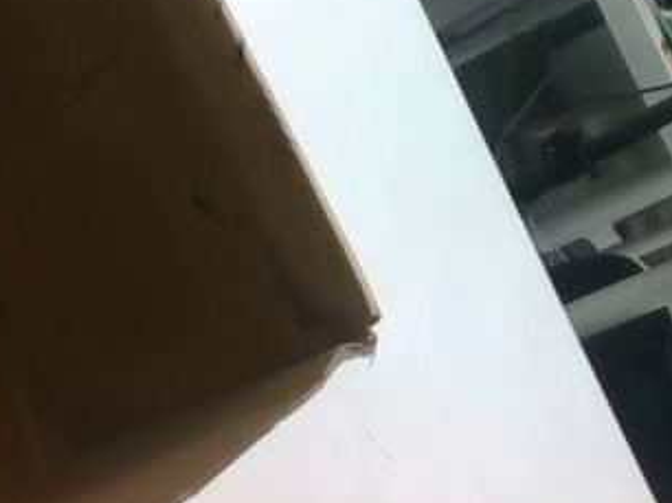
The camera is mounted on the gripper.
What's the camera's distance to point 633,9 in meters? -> Relative to the camera, point 633,9 sits at a depth of 1.304 m.
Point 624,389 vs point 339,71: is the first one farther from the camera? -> yes
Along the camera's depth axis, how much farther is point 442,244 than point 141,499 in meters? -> Subtracting the depth of point 141,499 from that of point 442,244 gives 0.398 m.
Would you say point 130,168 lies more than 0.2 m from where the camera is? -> yes
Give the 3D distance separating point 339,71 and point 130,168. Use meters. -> The distance of point 339,71 from point 130,168 is about 0.311 m.
